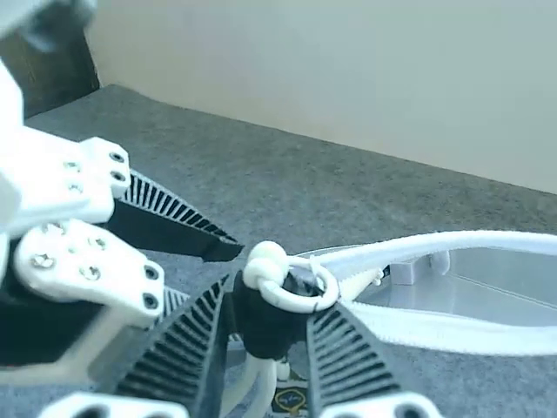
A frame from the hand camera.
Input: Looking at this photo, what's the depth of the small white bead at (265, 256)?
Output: 0.110 metres
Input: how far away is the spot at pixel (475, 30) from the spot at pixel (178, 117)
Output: 0.431 metres
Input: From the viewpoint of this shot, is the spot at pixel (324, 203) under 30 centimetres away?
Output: nope
